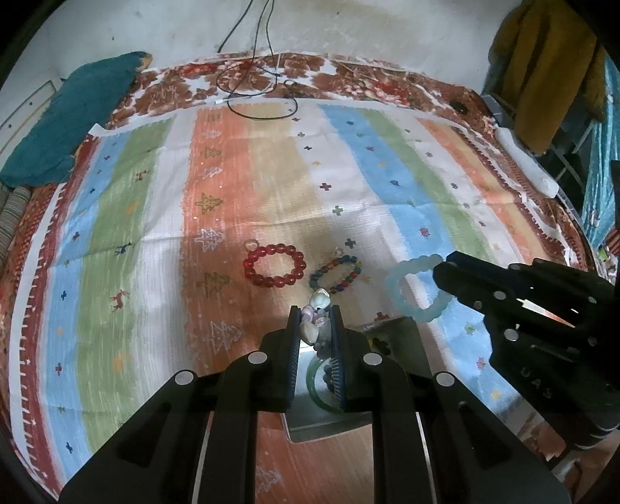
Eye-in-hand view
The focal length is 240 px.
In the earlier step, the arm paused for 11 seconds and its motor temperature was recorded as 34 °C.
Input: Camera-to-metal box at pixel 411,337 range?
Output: 21.5 cm.
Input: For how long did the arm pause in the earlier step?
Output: 11 seconds
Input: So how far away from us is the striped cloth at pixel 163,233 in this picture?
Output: 28.4 cm.
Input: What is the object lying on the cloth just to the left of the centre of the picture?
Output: It is a red beaded bracelet.
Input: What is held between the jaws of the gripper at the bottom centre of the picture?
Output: Pale, shiny beads
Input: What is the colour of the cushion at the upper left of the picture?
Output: The cushion is teal.
